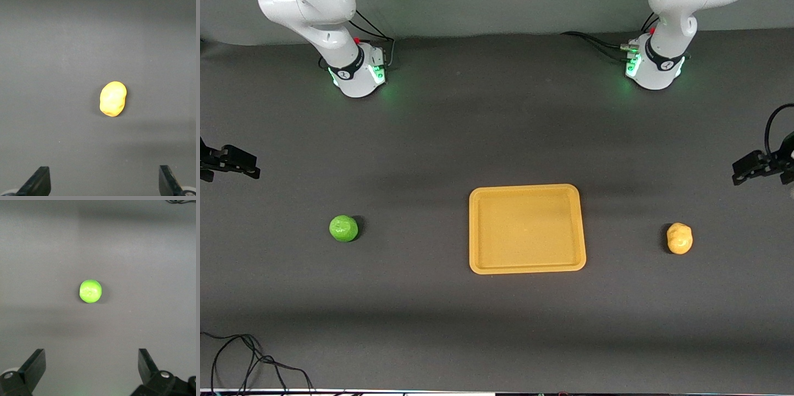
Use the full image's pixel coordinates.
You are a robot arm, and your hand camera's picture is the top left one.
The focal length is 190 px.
**Question:** What would you say the width of the potato at (113, 98) is? Use m.
**Answer:** Approx. 0.068 m

